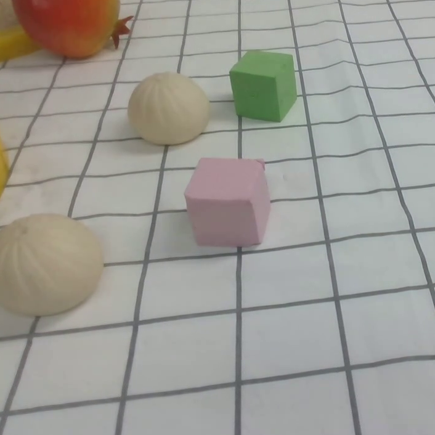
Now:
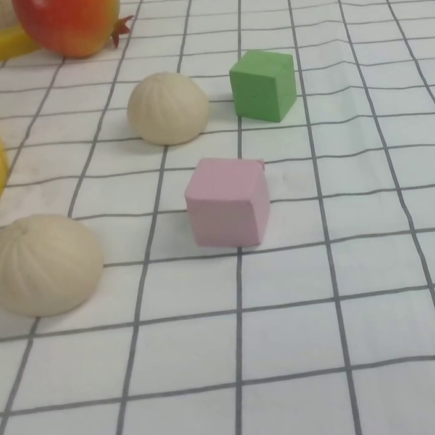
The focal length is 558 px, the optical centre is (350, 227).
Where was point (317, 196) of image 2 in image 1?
[317, 195]
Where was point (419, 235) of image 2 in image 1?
[419, 235]
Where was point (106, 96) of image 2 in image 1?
[107, 96]
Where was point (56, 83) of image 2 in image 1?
[56, 83]
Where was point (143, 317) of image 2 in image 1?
[142, 316]
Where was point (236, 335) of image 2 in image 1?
[235, 335]
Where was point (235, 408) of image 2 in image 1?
[234, 408]
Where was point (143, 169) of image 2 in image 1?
[143, 169]
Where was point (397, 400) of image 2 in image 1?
[396, 399]
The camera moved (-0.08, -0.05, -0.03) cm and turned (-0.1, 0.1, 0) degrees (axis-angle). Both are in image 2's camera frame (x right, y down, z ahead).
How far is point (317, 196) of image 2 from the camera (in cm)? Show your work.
In image 1: (317, 195)
Lens distortion: small
With the camera's turn undone = (317, 195) rotated by (0.1, -0.1, 0) degrees = (316, 194)
Shift in y = 194 - 196 = -2 px, too small to triangulate
Depth: about 33.5 cm
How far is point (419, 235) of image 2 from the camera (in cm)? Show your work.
In image 1: (419, 235)
Lens distortion: small
With the camera's turn undone = (419, 235) rotated by (0.1, -0.1, 0) degrees = (418, 234)
Shift in x = 418 - 419 = -1 px, too small to triangulate
Depth: about 30.9 cm
